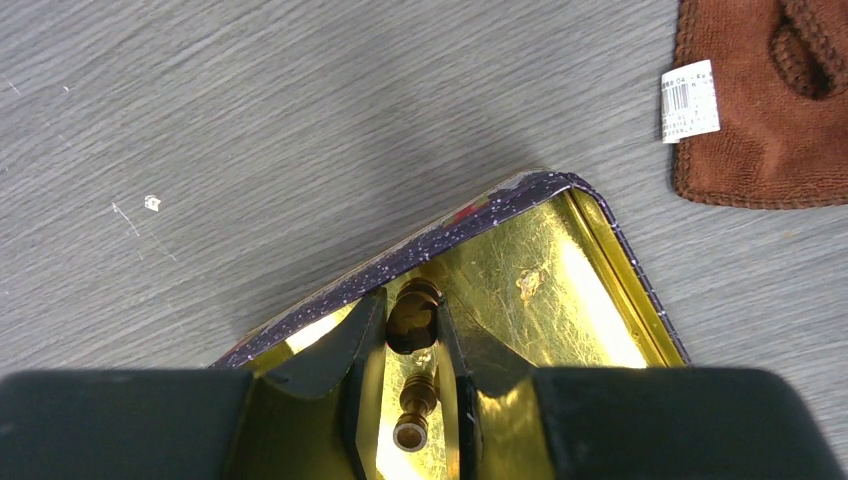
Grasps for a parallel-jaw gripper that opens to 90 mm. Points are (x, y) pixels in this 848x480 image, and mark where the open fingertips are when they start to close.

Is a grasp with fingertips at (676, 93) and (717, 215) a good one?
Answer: No

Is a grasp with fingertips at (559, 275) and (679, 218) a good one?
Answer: Yes

